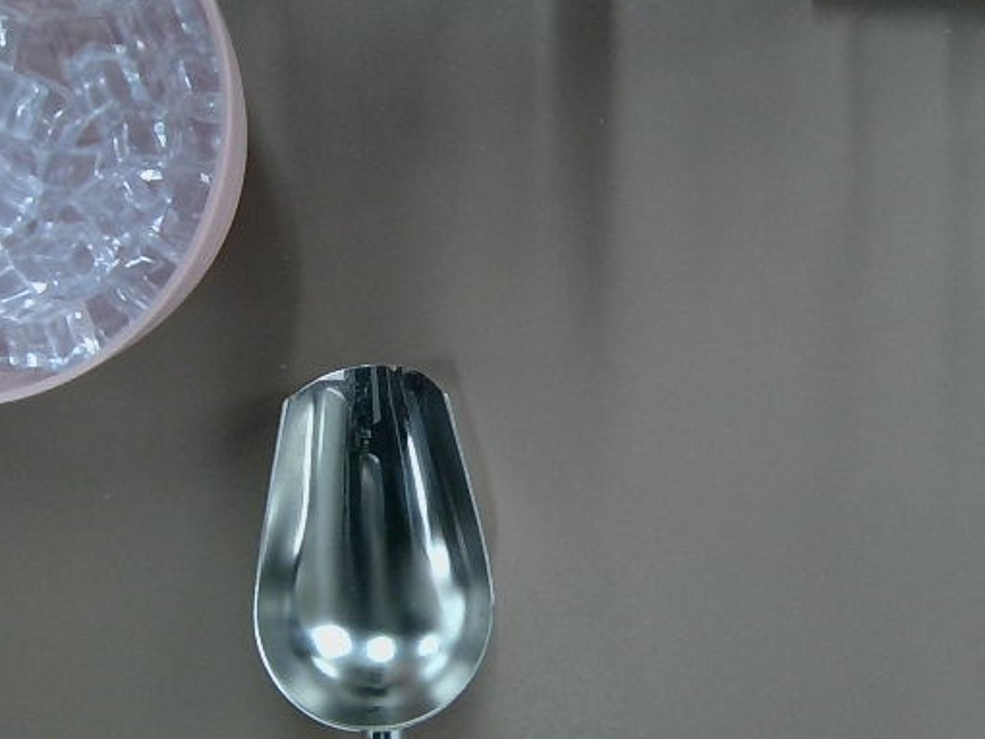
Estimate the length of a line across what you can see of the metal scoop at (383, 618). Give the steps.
Actual size ≈ 9.6 cm
Edge pixels: (255, 618), (491, 618)
Apparent size = 491 - 255 = 236 px
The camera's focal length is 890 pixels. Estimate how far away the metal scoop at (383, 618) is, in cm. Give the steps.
Depth = focal length · actual size / apparent size = 890 · 9.6 / 236 = 36.2 cm
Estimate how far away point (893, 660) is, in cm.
40.0
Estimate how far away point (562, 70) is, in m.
0.38
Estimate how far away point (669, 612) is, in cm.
39.9
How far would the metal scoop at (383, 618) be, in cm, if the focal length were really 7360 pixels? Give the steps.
Depth = focal length · actual size / apparent size = 7360 · 9.6 / 236 = 299.4 cm
